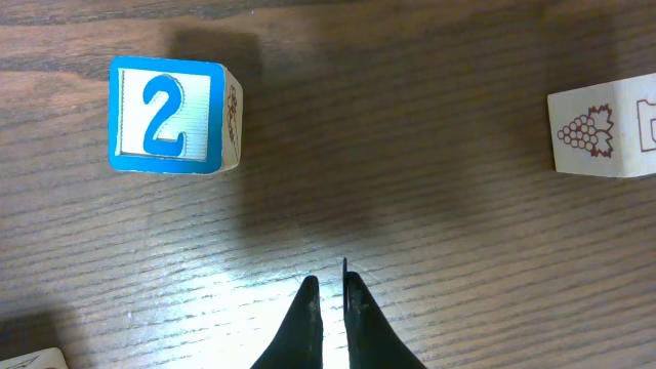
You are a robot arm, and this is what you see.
Which is more close to camera, the grape-picture cube seen at 605,127 or point 485,331?
(A) the grape-picture cube seen at 605,127
(B) point 485,331
A
Depth reading at point 441,80?
(A) 5.7 centimeters
(B) 12.3 centimeters
B
how far away is point 290,35 from the camera in this shot
(A) 25.0 centimeters
(B) 11.7 centimeters
B
Not the pixel distance, the real one: how far is the grape-picture cube seen at 605,127 from point 412,182?
(A) 1.6 centimeters
(B) 12.3 centimeters
(C) 3.1 centimeters
(D) 6.2 centimeters
D
Point 532,337 is how far from point 345,37?
(A) 143.8 centimeters
(B) 14.0 centimeters
(C) 66.2 centimeters
(D) 30.5 centimeters
B
How far is point 290,35 located from point 485,331?
(A) 5.8 centimeters
(B) 21.0 centimeters
(C) 8.9 centimeters
(D) 13.7 centimeters
D
